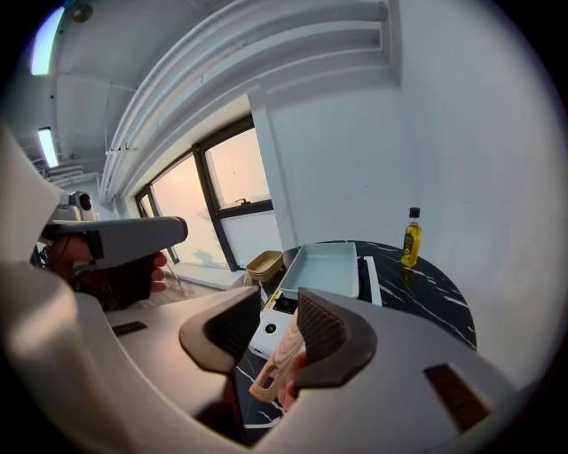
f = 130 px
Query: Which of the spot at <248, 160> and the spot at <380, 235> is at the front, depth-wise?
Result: the spot at <380, 235>
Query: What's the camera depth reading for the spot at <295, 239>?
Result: approximately 108.4 cm
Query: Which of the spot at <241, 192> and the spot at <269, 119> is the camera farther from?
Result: the spot at <241, 192>
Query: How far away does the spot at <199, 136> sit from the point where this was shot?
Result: approximately 119.7 cm
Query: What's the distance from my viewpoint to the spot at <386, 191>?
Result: approximately 75.0 cm
